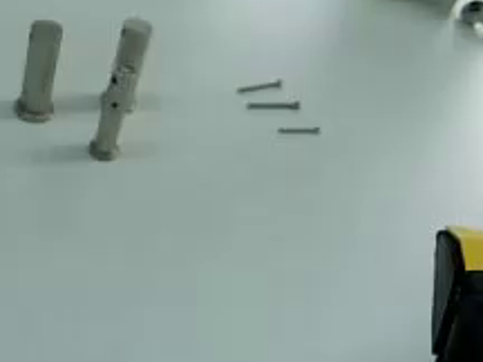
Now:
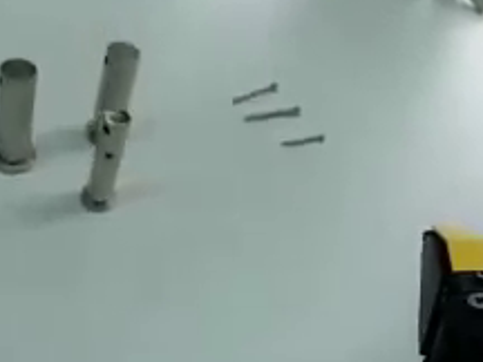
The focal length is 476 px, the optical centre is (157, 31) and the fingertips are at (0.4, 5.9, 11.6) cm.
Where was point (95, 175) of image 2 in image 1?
[101, 127]
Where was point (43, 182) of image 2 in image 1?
[57, 132]
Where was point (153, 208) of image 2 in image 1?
[152, 165]
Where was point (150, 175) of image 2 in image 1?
[155, 138]
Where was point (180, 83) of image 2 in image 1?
[194, 78]
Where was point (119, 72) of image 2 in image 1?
[133, 42]
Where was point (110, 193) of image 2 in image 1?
[114, 144]
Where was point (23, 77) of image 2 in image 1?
[49, 37]
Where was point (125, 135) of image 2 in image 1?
[132, 90]
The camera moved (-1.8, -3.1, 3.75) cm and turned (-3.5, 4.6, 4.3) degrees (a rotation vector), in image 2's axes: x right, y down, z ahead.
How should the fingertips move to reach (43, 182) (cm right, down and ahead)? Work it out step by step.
Same point in image 1: (57, 132)
Lens distortion: large, but it mostly cancels out here
With the camera's turn undone = (57, 132) rotated by (3.5, -4.6, -4.3) degrees = (25, 112)
Disparity in y = 112 - 182 = -70 px
Pixels from centre = 112 - 31 = 81 px
Depth = (focal length * move down - pixels from centre * move ahead) / disparity = (476 * (-3.1) - 81 * 3.75) / (-70) = (-1475.6 - 303.75) / (-70) = -1779.35 / (-70) = 25.4 cm
Right of the camera ≈ -6.4 cm
Down from the camera ≈ 8.5 cm
From the fingertips = (right, down, depth) - fingertips = (-6.4, 8.5, 25.4) - (0.4, 5.9, 11.6) = (-6.8, 2.6, 13.8) cm
Is that point where the fingertips would close? no
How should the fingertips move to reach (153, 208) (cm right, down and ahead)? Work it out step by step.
Same point in image 1: (152, 165)
Lens distortion: too large to triangulate
Estimated depth ≈ 25.1 cm
Right of the camera ≈ -0.2 cm
Down from the camera ≈ 9.9 cm
From the fingertips = (right, down, depth) - fingertips = (-0.2, 9.9, 25.1) - (0.4, 5.9, 11.6) = (-0.6, 4.0, 13.5) cm
Is that point where the fingertips would close? no
